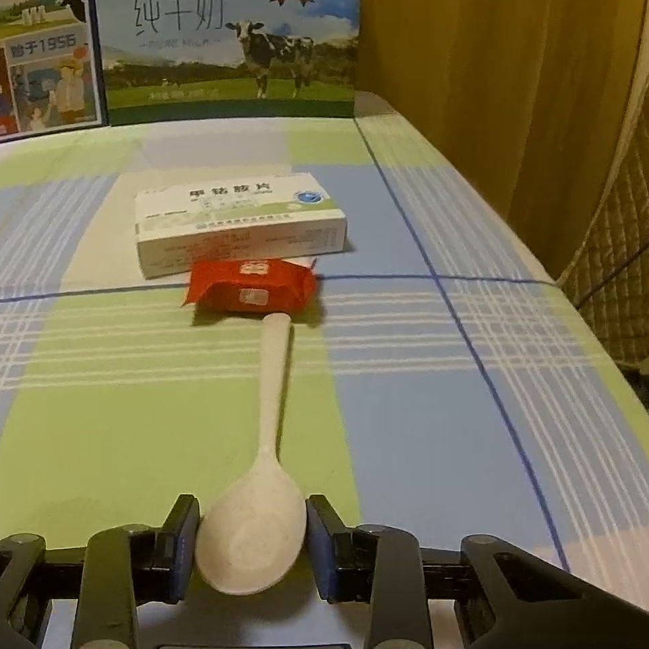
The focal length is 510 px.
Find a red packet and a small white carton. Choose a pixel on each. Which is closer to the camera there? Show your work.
Red packet: pixel (227, 286), depth ≈ 24.8 cm
Small white carton: pixel (265, 216), depth ≈ 28.1 cm
Depths: 24.8 < 28.1
Closer to the camera: red packet
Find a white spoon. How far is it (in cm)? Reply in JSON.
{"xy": [250, 538], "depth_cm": 14.4}
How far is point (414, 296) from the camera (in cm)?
27.0
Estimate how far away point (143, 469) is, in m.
0.19
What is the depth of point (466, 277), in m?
0.29
